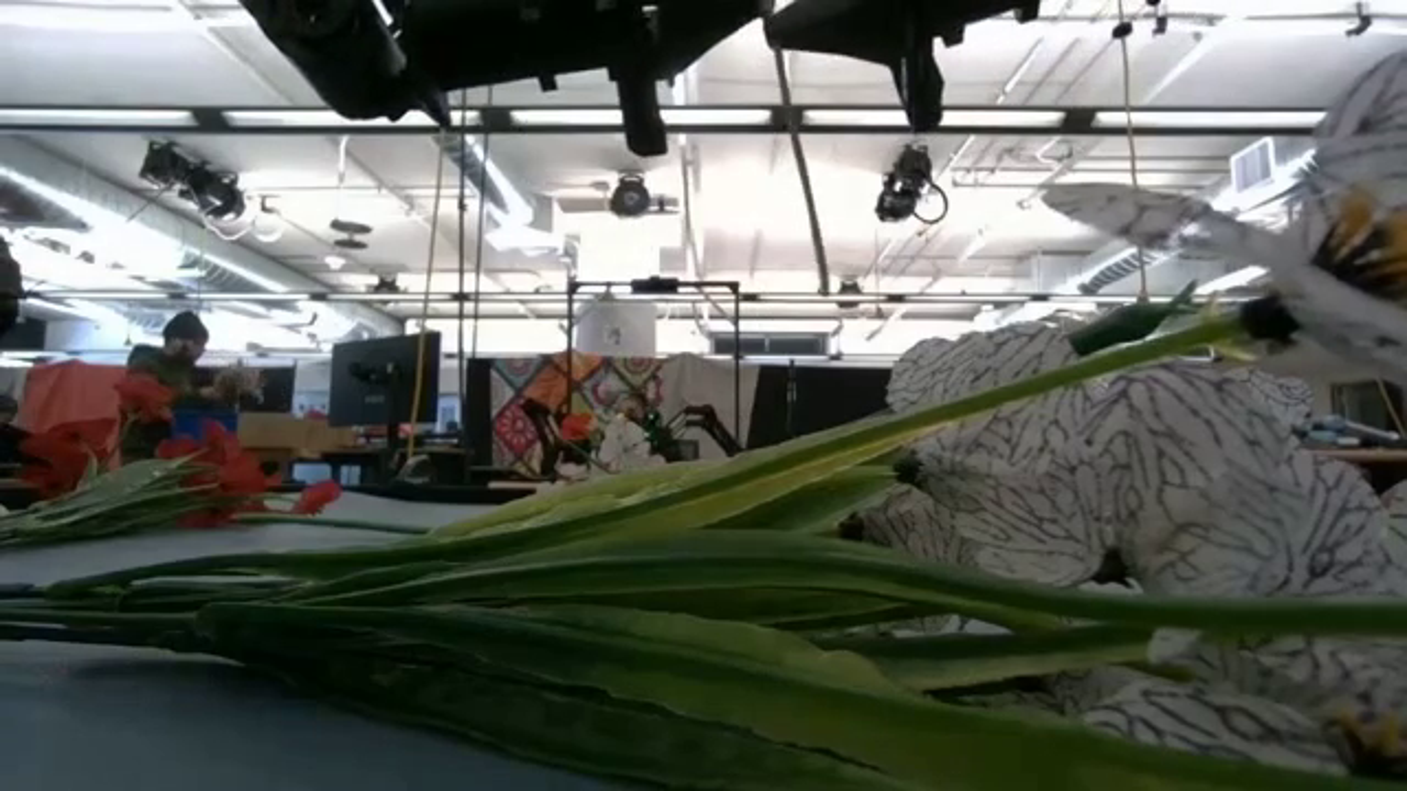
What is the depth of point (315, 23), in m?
0.38
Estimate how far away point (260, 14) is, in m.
0.38
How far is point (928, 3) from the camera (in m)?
0.42
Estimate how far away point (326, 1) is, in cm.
37.9
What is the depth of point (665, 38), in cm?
42.8
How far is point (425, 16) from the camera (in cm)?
39.4
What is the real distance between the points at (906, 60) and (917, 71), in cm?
1.2
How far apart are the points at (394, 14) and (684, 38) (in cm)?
17.7
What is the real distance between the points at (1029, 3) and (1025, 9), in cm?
0.4
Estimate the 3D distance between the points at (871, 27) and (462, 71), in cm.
23.6
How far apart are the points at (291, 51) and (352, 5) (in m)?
0.04
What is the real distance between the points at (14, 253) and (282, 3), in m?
0.21
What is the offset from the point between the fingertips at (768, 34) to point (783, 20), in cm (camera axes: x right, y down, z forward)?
0.8, -0.3, -1.0
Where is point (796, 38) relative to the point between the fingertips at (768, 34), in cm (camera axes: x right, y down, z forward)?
1.6, 0.6, -0.7
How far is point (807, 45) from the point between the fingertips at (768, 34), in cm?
2.5
